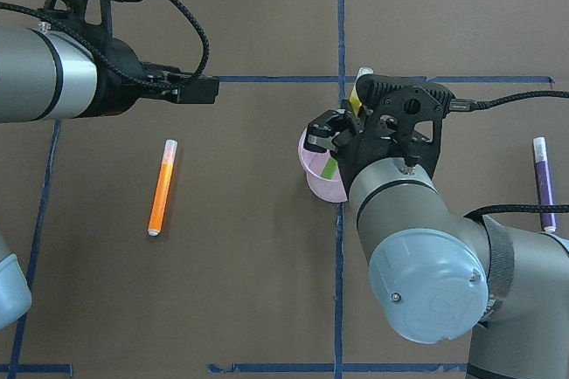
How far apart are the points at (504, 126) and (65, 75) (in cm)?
59.3
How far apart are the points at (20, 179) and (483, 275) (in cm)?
68.7
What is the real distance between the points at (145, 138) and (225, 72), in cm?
15.0
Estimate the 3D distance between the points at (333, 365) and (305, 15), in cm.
50.9
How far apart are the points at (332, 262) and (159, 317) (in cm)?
22.9
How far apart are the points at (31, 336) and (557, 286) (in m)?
0.65
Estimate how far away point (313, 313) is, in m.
0.78
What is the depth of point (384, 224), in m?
0.45
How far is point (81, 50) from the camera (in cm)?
50.8
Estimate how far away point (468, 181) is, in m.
0.84
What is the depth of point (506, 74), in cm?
90.1
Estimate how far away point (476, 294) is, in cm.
41.8
